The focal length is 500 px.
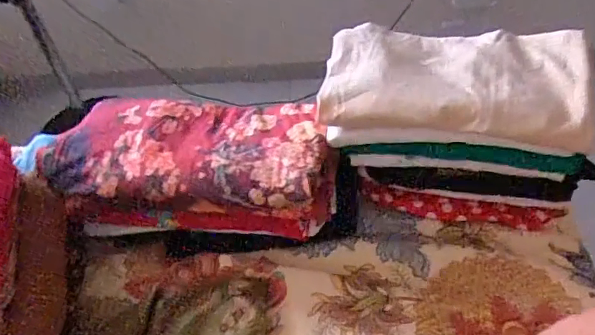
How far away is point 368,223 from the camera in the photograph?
598mm

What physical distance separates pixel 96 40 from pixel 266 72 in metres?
0.472

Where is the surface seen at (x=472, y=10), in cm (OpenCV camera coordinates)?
(47.2, -42.4, 134.5)

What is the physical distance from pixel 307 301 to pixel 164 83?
1.127 meters

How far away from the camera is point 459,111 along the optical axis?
499mm

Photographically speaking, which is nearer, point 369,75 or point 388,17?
point 369,75

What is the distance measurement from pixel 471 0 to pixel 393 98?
2.967 ft

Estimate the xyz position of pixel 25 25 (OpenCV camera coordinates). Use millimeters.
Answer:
(-692, -361, 1252)

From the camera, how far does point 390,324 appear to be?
20.81 inches

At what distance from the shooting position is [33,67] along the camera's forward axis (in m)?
1.361

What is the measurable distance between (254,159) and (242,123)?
0.080 meters

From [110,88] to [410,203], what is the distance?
1.197m

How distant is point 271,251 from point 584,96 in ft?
1.213

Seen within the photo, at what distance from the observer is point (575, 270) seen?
21.66 inches

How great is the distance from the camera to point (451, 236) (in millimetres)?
581

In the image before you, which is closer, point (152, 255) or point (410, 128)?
point (410, 128)

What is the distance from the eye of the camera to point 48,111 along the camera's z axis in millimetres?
1480

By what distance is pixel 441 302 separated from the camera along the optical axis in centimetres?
53.7

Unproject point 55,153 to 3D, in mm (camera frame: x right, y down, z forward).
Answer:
(-278, -16, 565)

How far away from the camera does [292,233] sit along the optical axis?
549 mm

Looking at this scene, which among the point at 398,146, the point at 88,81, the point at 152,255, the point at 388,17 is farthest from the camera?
the point at 88,81

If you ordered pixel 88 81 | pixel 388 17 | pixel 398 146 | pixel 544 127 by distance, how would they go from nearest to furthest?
pixel 544 127, pixel 398 146, pixel 388 17, pixel 88 81

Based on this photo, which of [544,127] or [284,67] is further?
[284,67]
